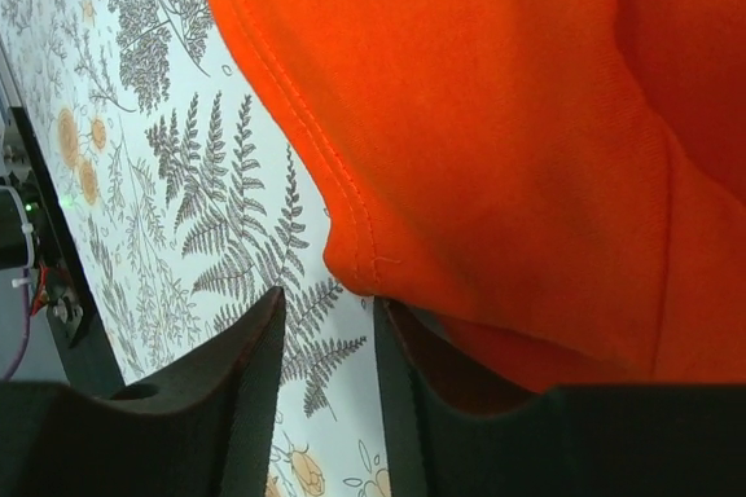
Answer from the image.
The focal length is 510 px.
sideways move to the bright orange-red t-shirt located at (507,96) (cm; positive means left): -3.4
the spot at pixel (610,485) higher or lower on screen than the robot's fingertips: lower
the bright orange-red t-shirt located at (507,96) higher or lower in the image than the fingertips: higher
